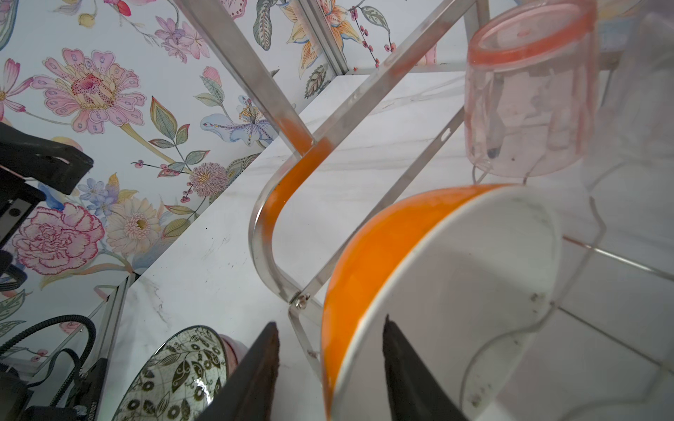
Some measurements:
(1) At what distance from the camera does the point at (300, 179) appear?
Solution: Close to 13.7 cm.
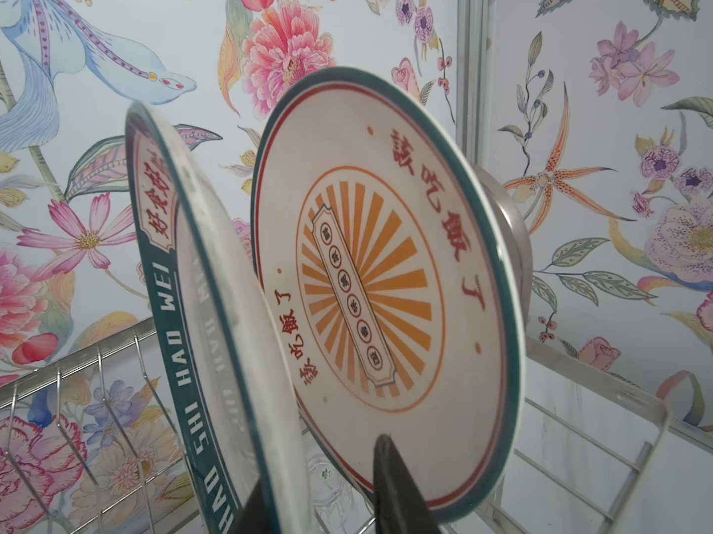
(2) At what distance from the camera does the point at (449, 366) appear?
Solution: Close to 13.2 cm.
